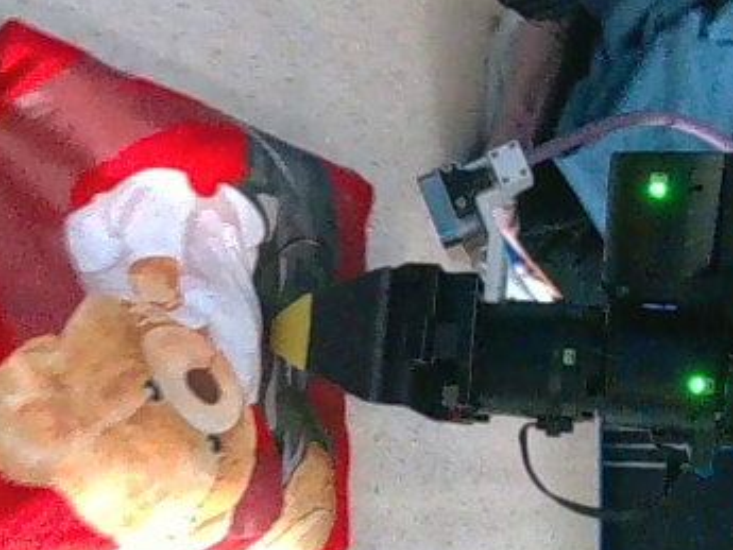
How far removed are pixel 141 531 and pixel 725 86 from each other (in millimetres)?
525

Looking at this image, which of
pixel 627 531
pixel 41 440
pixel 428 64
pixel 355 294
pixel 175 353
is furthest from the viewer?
pixel 627 531

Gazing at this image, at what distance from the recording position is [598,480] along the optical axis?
0.815 metres

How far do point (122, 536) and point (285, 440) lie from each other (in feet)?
0.333

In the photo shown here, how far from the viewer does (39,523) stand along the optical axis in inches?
10.45

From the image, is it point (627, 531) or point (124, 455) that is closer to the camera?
point (124, 455)

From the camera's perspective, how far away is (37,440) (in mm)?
265

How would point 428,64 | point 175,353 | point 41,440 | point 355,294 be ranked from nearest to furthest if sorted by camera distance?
point 41,440, point 175,353, point 355,294, point 428,64

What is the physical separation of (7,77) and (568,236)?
1.273 feet

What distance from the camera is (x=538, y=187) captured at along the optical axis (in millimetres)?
573

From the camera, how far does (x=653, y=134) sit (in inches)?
22.56

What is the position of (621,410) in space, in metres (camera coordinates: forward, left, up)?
(0.364, -0.111, -0.060)

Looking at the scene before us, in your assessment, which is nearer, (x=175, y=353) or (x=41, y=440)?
(x=41, y=440)

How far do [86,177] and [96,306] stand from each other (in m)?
0.050

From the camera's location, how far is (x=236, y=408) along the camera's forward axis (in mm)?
351

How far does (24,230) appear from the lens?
0.289 meters

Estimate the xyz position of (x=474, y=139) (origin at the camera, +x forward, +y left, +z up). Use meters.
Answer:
(0.660, -0.084, 0.105)

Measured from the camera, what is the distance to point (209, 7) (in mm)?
429

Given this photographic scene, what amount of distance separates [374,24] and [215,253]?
0.261 m

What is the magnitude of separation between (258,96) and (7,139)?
0.185m

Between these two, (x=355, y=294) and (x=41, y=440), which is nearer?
(x=41, y=440)

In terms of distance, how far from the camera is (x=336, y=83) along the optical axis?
51.5 cm

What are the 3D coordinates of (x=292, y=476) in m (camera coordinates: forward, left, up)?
(0.374, 0.034, -0.093)
